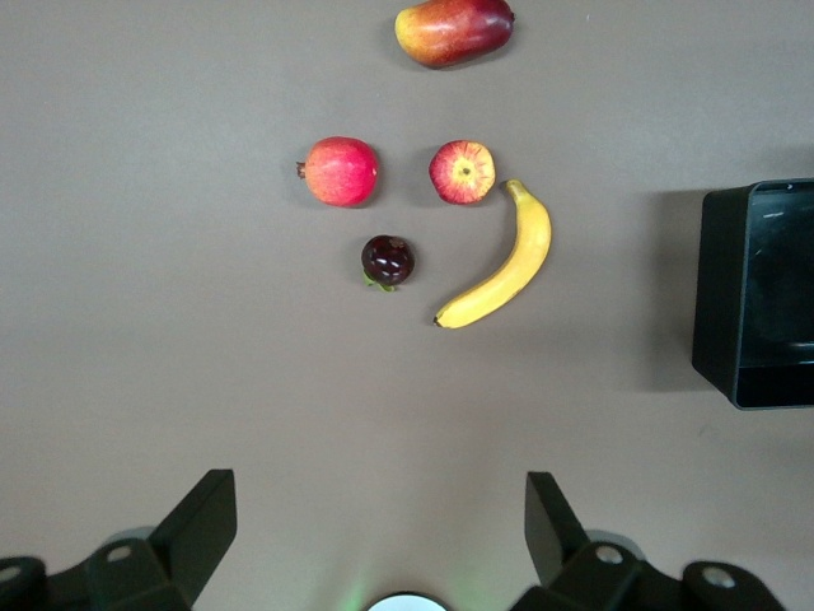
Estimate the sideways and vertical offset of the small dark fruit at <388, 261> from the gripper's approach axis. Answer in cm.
To center the small dark fruit at <388, 261> on the tool axis, the gripper moves 1.6 centimetres to the left and 8.3 centimetres up.
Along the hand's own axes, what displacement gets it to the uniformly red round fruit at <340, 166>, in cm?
You'd move 6.5 centimetres to the left, 18.2 centimetres up and 36.9 centimetres forward.
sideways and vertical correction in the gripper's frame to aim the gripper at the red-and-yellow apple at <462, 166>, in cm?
The sideways and vertical offset from the gripper's axis to the red-and-yellow apple at <462, 166> is 6.3 centimetres to the right and 18.2 centimetres up.
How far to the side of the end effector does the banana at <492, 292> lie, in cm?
About 10.4 centimetres to the right.
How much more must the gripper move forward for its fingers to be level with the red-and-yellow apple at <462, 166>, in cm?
37.0 centimetres ahead.
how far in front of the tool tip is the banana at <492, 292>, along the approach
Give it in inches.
Approx. 16.3 inches.
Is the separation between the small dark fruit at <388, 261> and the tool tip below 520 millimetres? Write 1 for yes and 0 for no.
1
